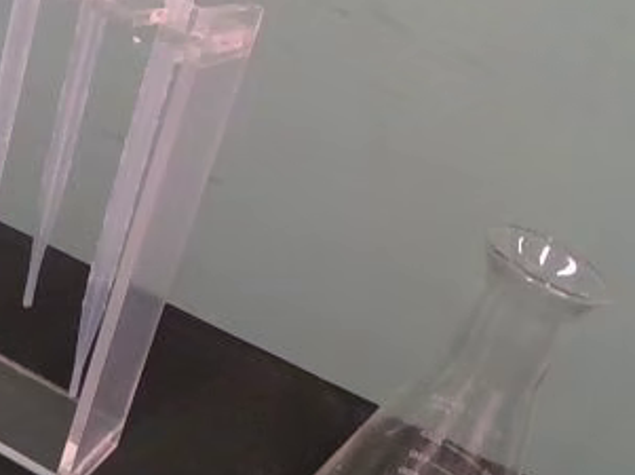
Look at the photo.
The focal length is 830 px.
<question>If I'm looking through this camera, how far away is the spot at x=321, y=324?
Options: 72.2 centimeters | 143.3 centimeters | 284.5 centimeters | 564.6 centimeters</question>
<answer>72.2 centimeters</answer>
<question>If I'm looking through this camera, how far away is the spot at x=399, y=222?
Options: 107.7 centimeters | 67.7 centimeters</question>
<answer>67.7 centimeters</answer>
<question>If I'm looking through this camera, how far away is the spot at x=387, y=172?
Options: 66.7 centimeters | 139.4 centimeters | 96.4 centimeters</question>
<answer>66.7 centimeters</answer>
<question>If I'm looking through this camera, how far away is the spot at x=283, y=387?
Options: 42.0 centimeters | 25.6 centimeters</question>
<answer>42.0 centimeters</answer>
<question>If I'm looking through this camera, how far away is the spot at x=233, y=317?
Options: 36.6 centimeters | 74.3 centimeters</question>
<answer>74.3 centimeters</answer>
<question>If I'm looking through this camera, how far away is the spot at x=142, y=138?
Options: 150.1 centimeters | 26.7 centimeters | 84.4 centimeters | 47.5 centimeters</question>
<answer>26.7 centimeters</answer>
